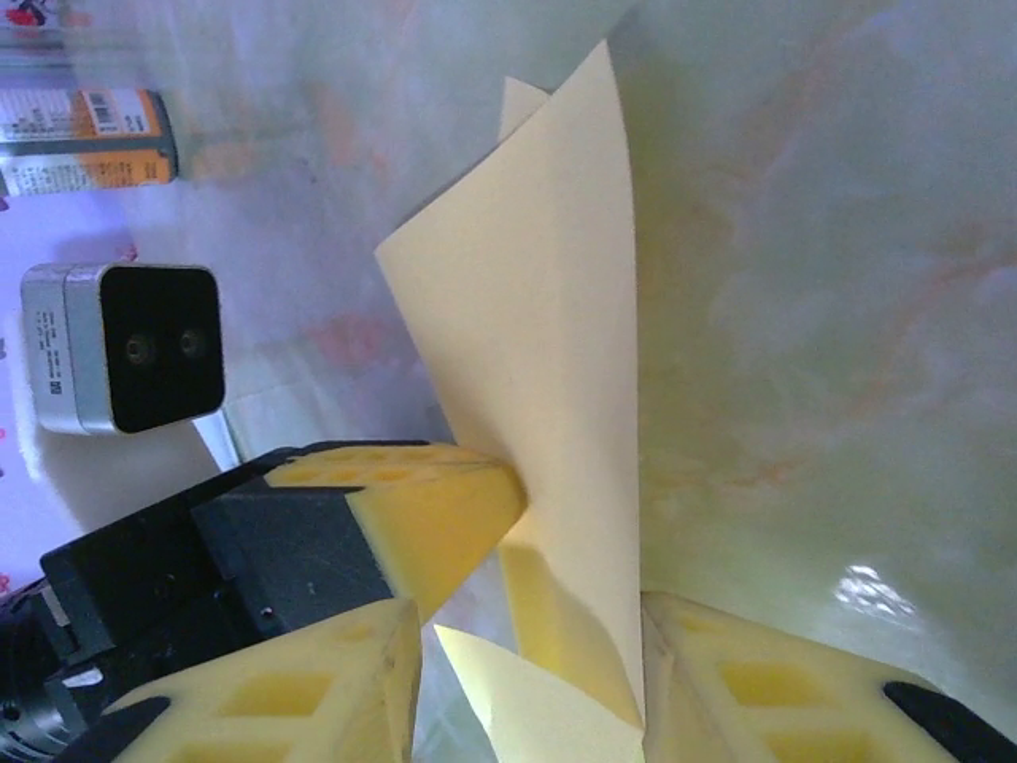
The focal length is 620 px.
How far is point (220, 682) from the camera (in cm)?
6.7
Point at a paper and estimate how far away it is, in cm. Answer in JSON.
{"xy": [510, 277], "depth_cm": 13.7}
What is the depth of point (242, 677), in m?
0.069
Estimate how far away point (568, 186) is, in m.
0.116
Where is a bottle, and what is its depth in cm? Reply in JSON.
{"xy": [65, 139], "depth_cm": 32.4}
